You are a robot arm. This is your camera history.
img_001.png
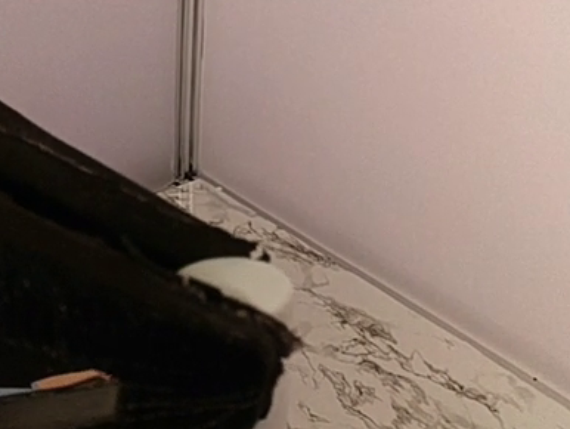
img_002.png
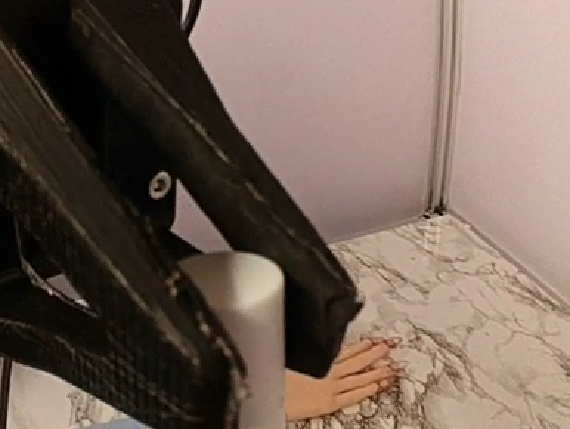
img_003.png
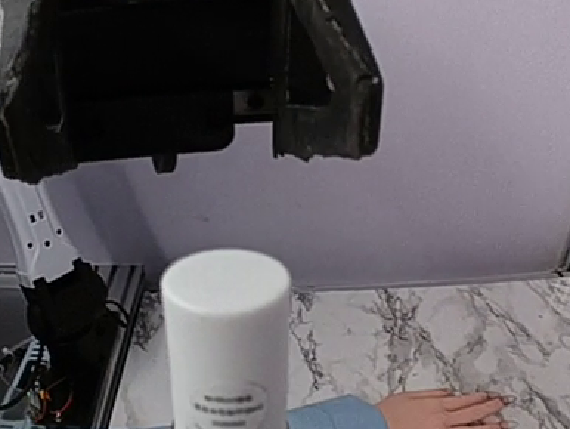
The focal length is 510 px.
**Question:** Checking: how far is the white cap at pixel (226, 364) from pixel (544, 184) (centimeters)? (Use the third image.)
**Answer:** 81.7

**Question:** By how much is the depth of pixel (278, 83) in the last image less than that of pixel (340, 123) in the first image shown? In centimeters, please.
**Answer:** 50.6

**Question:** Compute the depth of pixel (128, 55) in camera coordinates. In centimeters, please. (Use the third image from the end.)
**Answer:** 72.3

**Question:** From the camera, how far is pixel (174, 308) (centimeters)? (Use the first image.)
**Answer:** 5.2

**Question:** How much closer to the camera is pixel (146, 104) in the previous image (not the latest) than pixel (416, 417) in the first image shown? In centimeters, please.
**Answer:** 39.7

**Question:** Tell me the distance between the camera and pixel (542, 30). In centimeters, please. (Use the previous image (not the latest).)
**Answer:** 59.9

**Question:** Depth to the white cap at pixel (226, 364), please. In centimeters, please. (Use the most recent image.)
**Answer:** 5.6

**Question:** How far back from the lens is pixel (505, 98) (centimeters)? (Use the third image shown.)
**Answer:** 68.4

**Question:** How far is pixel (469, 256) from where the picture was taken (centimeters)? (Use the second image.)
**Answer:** 73.0

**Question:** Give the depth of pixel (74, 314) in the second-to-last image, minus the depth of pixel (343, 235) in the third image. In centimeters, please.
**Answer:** -69.4

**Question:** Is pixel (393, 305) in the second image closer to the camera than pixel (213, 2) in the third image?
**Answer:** nope

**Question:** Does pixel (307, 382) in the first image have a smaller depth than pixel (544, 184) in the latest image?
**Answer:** yep

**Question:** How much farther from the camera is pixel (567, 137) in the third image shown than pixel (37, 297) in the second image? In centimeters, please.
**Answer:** 63.7

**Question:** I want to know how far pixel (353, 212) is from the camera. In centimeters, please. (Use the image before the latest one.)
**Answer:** 85.8

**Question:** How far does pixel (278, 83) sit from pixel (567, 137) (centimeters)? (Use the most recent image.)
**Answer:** 73.1

